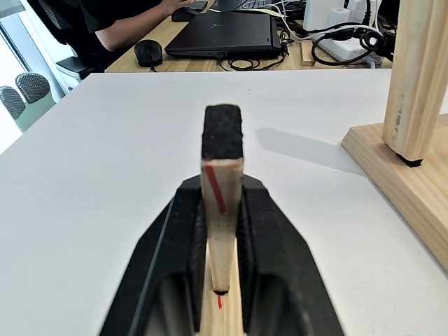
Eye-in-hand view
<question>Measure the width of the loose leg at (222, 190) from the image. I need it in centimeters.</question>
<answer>1.3 centimeters</answer>
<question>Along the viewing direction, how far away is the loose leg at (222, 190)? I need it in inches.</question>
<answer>2.7 inches</answer>
